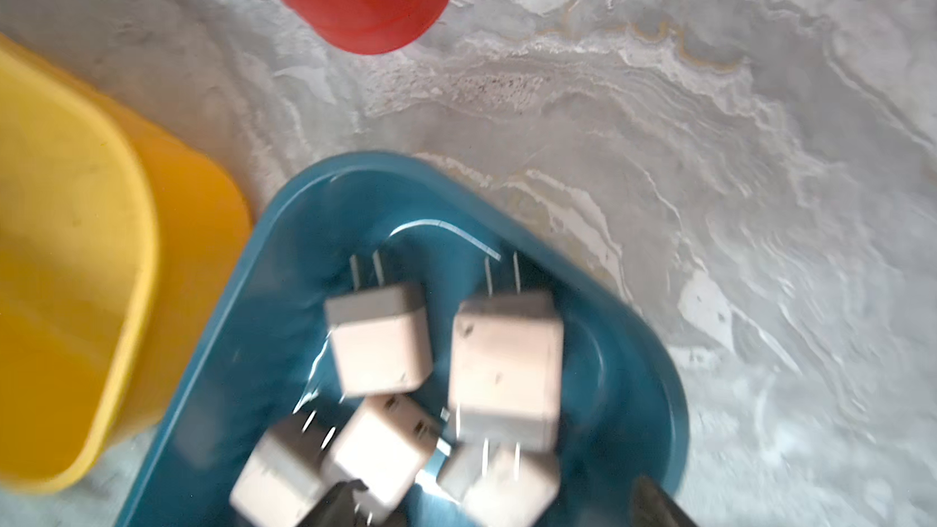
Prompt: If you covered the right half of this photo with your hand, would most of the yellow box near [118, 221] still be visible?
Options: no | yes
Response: yes

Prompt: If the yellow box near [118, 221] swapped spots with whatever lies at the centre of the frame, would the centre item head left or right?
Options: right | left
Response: left

